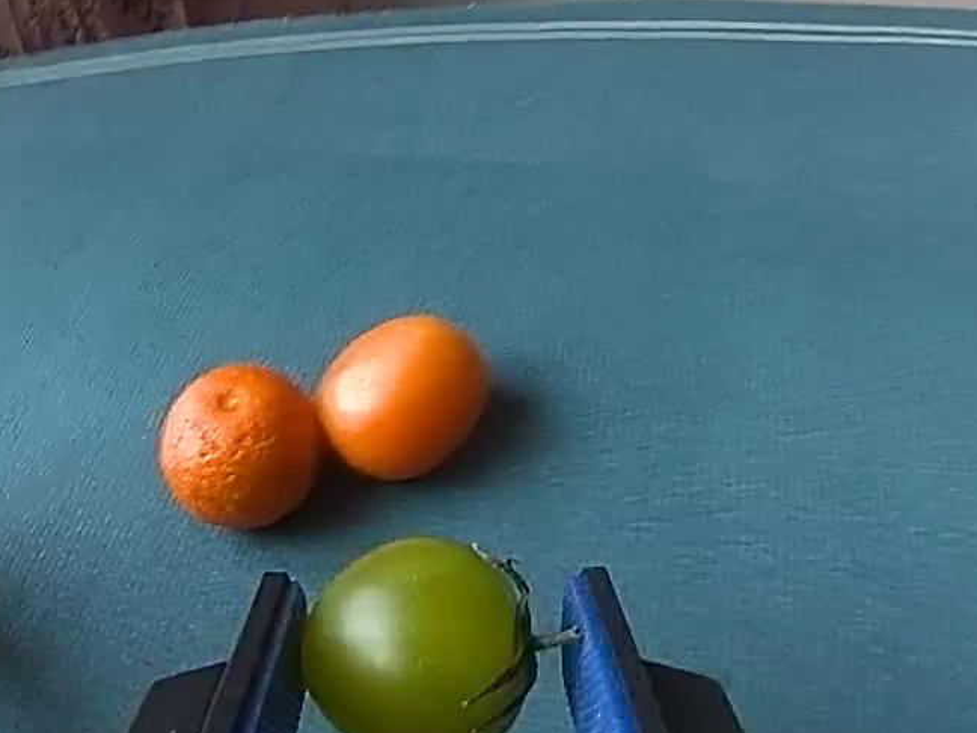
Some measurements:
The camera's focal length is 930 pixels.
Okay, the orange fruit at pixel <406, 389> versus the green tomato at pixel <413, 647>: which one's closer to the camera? the green tomato
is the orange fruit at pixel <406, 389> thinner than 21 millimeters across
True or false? false
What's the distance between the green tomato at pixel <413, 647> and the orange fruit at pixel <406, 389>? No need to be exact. 107 millimeters
